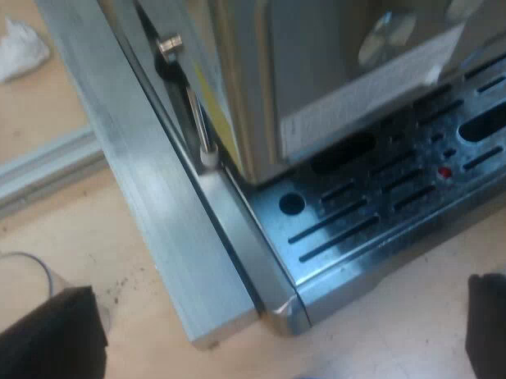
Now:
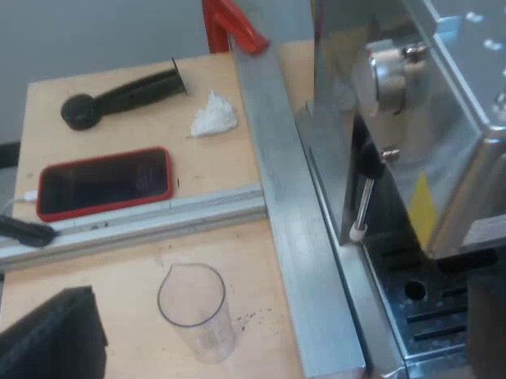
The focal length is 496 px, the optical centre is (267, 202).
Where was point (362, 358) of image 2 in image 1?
[249, 298]
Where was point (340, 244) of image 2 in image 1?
[199, 174]
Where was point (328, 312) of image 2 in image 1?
[200, 257]
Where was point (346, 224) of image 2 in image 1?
[194, 148]
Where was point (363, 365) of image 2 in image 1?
[252, 306]
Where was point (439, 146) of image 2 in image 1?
[188, 16]
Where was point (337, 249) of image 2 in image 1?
[197, 180]
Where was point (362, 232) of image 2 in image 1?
[213, 154]
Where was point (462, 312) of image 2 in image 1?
[346, 215]
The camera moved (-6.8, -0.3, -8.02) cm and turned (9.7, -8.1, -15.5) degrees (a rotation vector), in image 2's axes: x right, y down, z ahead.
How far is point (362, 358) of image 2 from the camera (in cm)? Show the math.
Same point in image 1: (249, 298)
Lens distortion: small
With the camera's turn undone = (249, 298) rotated by (-9.7, 8.1, 15.5) degrees = (281, 389)
Parallax in x = 281 - 362 = -81 px
Pixels from centre = 281 - 267 = 14 px
Depth = (focal length * move right - pixels from centre * move ahead) / parallax = (496 * (-6.8) - 14 * (-8.02)) / (-81) = (-3372.8 - (-112.28)) / (-81) = -3260.52 / (-81) = 40.3 cm
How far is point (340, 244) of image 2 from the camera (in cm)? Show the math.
Same point in image 1: (199, 174)
Lens distortion: small
With the camera's turn undone = (199, 174) rotated by (-9.7, 8.1, 15.5) degrees = (267, 250)
Parallax in x = 267 - 340 = -73 px
Pixels from centre = 267 - 267 = 0 px
Depth = (focal length * move right - pixels from centre * move ahead) / parallax = (496 * (-6.8) - 0 * (-8.02)) / (-73) = (-3372.8 - 0) / (-73) = -3372.8 / (-73) = 46.2 cm
